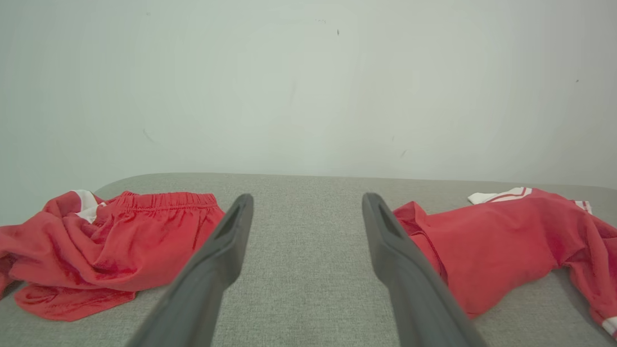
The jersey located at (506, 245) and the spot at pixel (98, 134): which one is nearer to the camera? jersey located at (506, 245)
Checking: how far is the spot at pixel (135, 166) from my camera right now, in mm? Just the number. 625
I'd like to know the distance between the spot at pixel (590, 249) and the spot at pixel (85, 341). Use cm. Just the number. 46.6
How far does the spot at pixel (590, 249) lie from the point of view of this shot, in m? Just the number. 0.255
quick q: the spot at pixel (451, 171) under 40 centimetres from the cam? no
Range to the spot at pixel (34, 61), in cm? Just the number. 53.6
